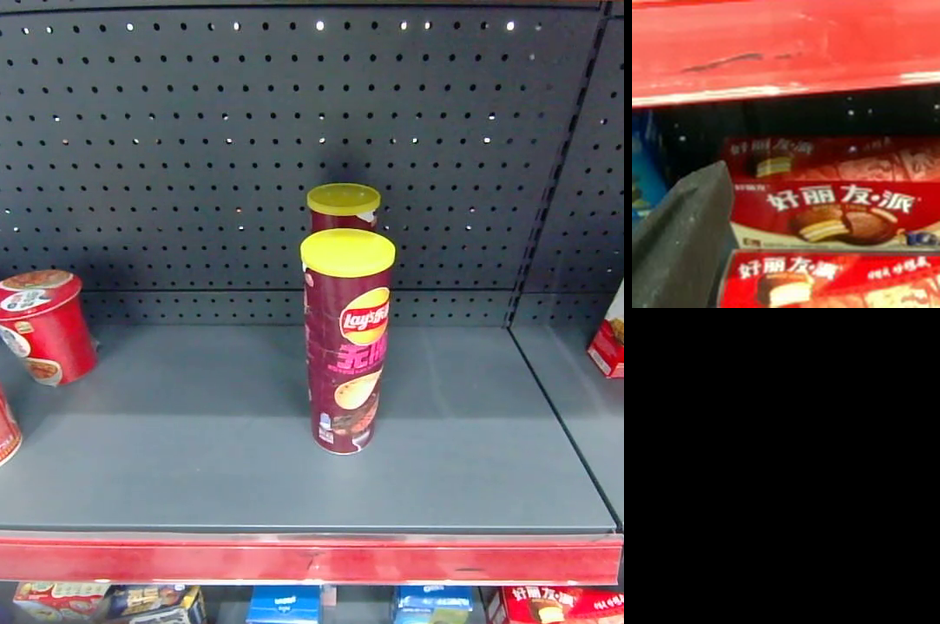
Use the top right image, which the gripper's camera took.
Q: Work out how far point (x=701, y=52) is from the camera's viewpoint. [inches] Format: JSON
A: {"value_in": 10.1}
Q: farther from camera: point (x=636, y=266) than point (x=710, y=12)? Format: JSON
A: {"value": false}
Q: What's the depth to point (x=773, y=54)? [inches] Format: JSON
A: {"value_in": 10.1}
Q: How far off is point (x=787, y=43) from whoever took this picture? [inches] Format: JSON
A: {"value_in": 10.1}
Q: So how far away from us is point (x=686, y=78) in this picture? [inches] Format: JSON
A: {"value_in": 10.3}
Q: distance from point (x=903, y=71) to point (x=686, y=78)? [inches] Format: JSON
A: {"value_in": 3.5}
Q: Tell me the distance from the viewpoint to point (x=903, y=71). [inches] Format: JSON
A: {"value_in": 10.2}
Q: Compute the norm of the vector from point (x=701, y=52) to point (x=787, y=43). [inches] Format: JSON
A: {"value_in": 1.3}
